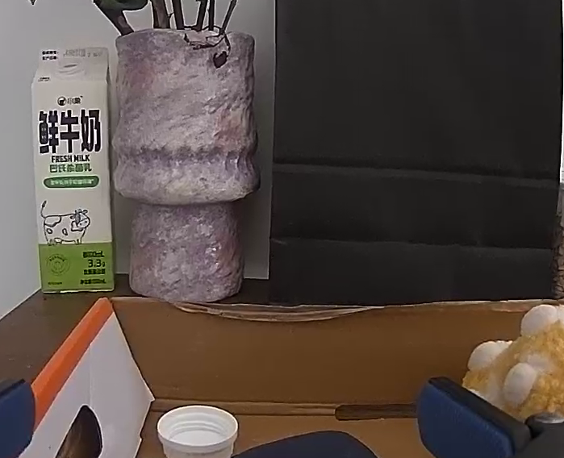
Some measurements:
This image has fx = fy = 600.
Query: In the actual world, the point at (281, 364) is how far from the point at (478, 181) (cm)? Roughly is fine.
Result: 26
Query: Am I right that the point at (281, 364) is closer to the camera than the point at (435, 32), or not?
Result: Yes
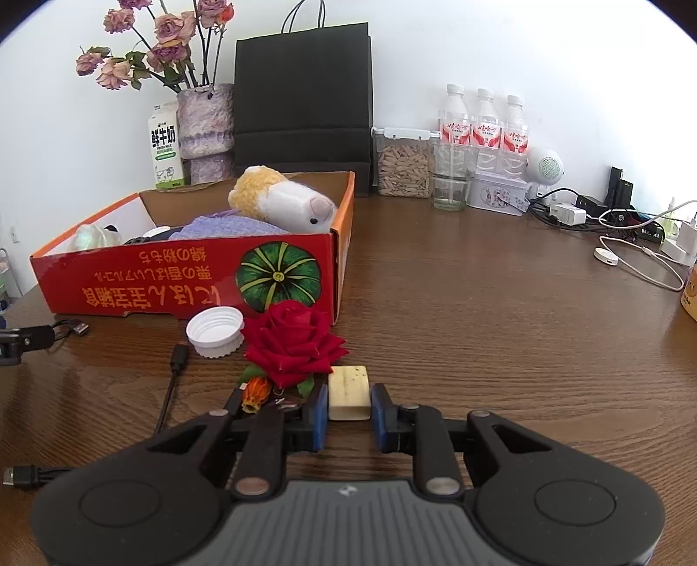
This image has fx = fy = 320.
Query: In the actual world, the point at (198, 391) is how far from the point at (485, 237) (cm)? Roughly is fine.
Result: 38
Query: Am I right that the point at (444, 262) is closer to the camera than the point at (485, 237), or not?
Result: Yes
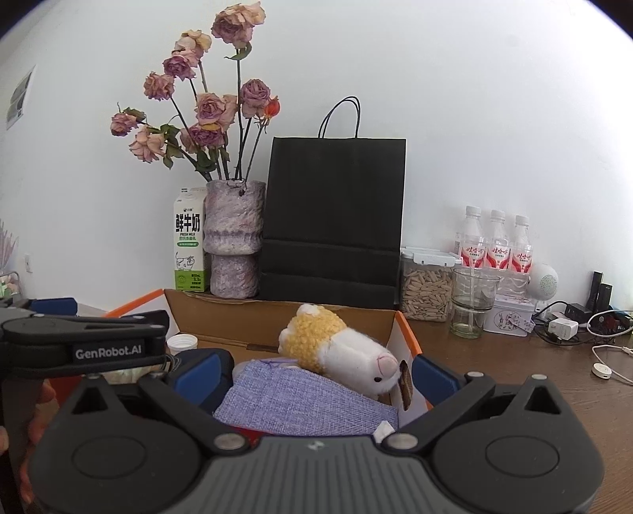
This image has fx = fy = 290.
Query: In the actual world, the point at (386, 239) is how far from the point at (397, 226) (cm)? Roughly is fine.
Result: 3
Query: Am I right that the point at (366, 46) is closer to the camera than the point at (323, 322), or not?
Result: No
